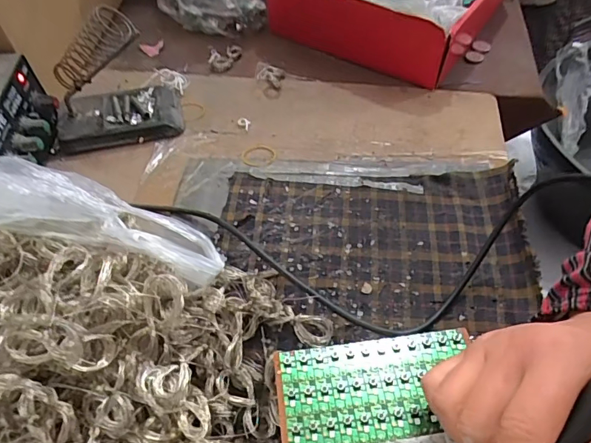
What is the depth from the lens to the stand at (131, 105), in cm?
40.5
